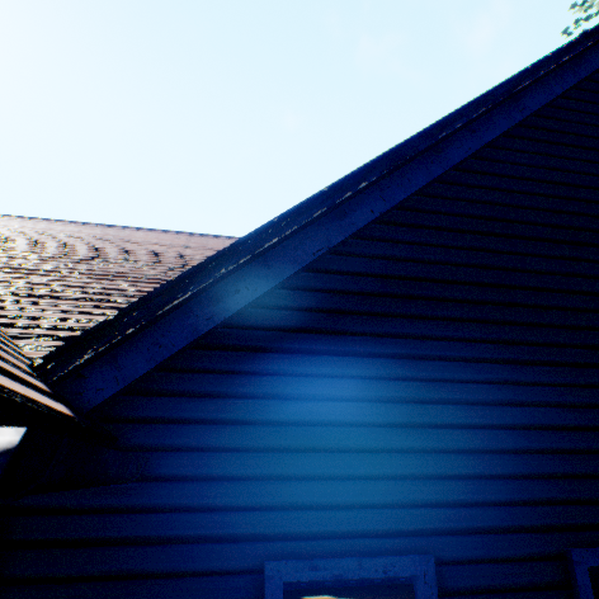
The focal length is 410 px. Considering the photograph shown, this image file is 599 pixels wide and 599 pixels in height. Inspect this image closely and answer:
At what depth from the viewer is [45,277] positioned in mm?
4210

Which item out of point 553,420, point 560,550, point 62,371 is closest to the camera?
point 62,371

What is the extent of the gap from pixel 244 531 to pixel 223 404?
752 millimetres

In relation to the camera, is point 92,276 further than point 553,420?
Yes

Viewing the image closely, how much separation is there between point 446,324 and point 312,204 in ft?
4.49

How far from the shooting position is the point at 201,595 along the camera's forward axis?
207cm

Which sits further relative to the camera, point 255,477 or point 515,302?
point 515,302

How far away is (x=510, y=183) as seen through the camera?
3.85m

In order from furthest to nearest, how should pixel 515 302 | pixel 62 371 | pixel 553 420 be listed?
pixel 515 302 > pixel 553 420 > pixel 62 371

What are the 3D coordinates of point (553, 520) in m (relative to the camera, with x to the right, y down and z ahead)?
(1.71, 1.49, 2.66)

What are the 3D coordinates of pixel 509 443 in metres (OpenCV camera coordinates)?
(1.47, 1.02, 2.82)

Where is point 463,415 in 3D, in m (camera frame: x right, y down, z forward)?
(1.15, 0.82, 2.83)

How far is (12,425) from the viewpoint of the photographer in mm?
1118

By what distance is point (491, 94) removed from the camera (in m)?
3.46

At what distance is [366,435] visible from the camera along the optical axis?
2624 millimetres

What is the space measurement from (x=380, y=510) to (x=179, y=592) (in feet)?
4.12

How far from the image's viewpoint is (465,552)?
2456 millimetres

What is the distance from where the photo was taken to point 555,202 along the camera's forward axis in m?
3.87

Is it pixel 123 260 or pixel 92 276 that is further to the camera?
pixel 123 260

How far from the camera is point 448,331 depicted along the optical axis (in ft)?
10.1

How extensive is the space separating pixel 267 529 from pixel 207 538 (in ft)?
1.14

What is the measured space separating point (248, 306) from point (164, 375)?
703 mm

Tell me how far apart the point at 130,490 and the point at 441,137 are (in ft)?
10.4
